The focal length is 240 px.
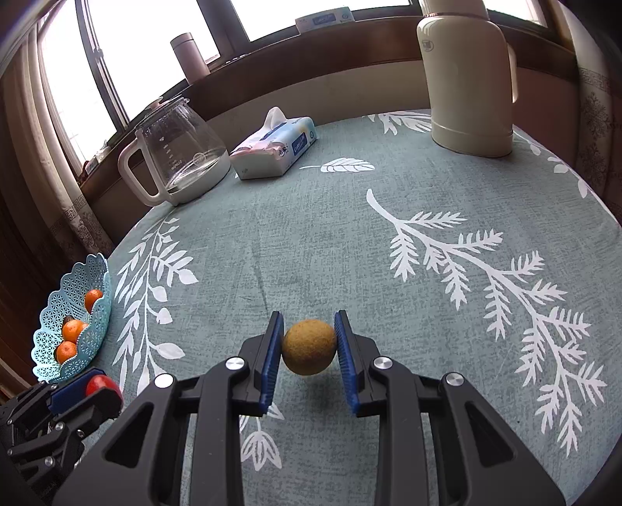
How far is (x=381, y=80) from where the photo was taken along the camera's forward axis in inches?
15.94

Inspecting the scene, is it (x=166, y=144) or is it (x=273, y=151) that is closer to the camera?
(x=273, y=151)

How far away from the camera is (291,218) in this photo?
0.771ft

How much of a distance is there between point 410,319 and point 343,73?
1.707 ft

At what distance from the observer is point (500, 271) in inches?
4.89

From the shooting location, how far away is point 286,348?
0.351 feet

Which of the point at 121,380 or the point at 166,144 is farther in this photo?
the point at 166,144

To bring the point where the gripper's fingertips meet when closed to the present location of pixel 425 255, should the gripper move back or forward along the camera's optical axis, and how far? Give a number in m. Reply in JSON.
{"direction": "forward", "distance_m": 0.026}

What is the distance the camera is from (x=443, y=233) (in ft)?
0.532

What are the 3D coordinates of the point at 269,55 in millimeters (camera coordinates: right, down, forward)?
(-88, -450, 387)

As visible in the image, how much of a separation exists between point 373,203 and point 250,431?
0.204m

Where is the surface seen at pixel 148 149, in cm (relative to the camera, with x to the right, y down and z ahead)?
(-28.7, -19.3, 32.5)

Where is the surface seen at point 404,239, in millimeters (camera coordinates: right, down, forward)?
(72, -13, 171)

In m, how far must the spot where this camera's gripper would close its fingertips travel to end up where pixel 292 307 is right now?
0.039

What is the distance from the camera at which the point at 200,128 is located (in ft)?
1.189

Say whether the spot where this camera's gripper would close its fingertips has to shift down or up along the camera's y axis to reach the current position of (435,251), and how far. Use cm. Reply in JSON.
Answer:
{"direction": "up", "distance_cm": 4.1}

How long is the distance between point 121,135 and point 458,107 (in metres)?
1.044

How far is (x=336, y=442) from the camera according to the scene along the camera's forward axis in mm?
95

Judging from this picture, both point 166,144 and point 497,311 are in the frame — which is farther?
point 166,144

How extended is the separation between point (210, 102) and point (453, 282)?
639 millimetres

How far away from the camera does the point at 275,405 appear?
119mm

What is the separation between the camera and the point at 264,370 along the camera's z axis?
0.078 m

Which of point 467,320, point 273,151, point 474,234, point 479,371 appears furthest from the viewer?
point 273,151

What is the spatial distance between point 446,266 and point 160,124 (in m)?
0.459

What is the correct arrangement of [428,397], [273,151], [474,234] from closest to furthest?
[428,397], [474,234], [273,151]

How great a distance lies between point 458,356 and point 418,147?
26.5 centimetres

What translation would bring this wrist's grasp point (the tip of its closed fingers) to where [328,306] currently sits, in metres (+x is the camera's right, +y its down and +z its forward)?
(0.012, -0.004, 0.027)
